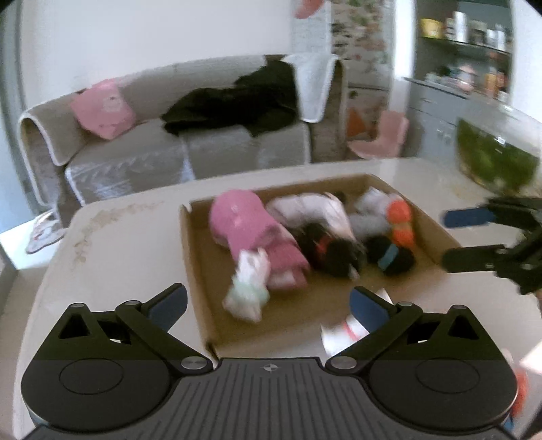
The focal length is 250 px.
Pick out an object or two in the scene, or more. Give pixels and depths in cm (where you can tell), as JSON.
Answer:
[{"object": "cardboard box", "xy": [200, 271]}, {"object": "white table", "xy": [128, 230], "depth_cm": 38.1}]

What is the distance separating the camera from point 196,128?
1054mm

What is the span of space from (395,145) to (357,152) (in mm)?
241

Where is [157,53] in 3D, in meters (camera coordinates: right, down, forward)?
(-0.724, -1.133, 1.203)

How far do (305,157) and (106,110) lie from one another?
1113 mm

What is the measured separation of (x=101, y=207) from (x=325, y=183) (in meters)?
0.446

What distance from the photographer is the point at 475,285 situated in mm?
271

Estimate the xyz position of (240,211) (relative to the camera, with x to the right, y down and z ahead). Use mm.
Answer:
(-35, -23, 296)

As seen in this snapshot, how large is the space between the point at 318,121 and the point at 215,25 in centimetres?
100.4

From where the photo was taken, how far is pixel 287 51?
4.815 feet

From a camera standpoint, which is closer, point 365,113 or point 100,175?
point 100,175

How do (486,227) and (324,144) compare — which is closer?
(486,227)

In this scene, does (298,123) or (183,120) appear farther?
(298,123)

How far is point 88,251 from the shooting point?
33.8 cm

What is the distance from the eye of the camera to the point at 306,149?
1.185m

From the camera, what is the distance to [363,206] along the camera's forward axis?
379 millimetres

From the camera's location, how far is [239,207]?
30.0cm

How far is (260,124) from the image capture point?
108.2 centimetres
